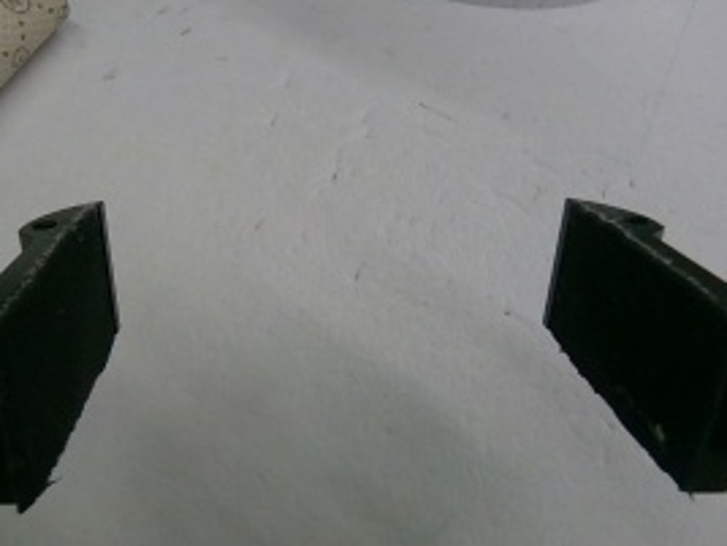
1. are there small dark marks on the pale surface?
yes, there are a few small dark marks scattered on it.
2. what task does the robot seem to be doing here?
it's hard to tell, the open gripper is just over a mostly bare pale surface.
3. If you measured from the camera, would pixel (x=134, y=1) or pixel (x=42, y=180) be closer? Use a full sentence.
Looking at pixel (x=134, y=1) and pixel (x=42, y=180), what sits nearer the lens is pixel (x=42, y=180).
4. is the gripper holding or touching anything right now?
no, the jaws are open with nothing between them.
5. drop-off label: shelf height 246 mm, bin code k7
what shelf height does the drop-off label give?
the label gives a shelf height of 246 mm.
